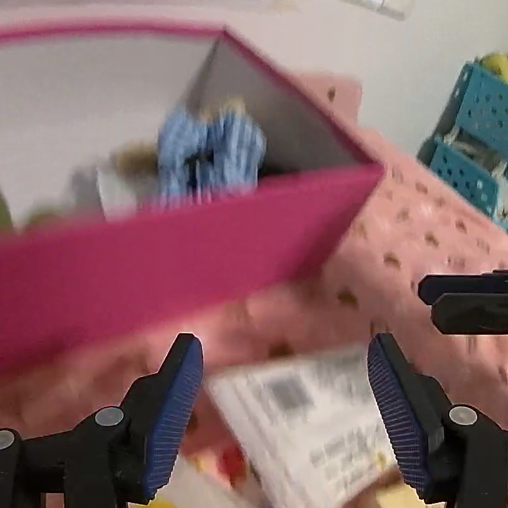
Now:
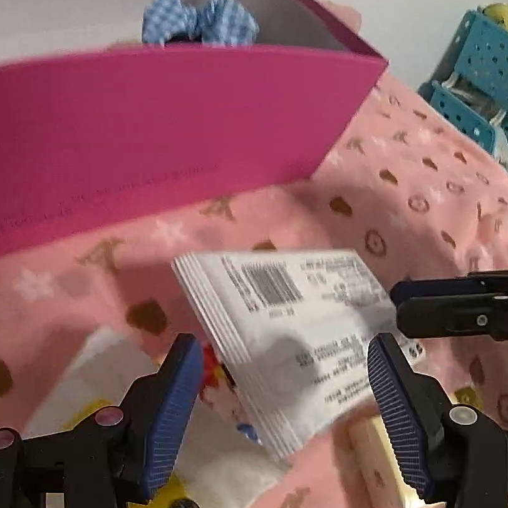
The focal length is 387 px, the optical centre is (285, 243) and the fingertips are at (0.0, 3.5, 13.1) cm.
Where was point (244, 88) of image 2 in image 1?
[257, 221]
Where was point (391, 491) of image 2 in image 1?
out of view
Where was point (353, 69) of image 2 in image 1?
[355, 186]
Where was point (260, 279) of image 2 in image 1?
[278, 391]
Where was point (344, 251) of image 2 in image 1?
[352, 345]
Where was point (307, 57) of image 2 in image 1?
[312, 189]
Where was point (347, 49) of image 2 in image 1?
[349, 158]
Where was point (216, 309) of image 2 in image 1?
[242, 420]
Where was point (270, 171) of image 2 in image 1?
[282, 274]
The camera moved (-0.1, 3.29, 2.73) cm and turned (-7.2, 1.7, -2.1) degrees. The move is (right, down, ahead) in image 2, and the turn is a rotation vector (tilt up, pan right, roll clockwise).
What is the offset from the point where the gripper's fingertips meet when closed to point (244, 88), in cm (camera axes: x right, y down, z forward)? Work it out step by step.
Match in image 1: (257, 221)
Lens distortion: too large to triangulate
Depth ≈ 16.6 cm
Right of the camera ≈ -1.9 cm
Down from the camera ≈ -7.1 cm
Offset = (right, down, depth) − fingertips = (-1.9, -7.1, 16.6) − (0.0, 3.5, 13.1) = (-1.9, -10.6, 3.5) cm
Between the fingers? no
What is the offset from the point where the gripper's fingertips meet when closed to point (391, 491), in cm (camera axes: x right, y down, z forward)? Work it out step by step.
Match in image 1: out of view, so can't triangulate
Depth ≈ 13.8 cm
Right of the camera ≈ 4.6 cm
Down from the camera ≈ 10.8 cm
Offset = (right, down, depth) − fingertips = (4.6, 10.8, 13.8) − (0.0, 3.5, 13.1) = (4.6, 7.3, 0.7) cm
Between the fingers? no
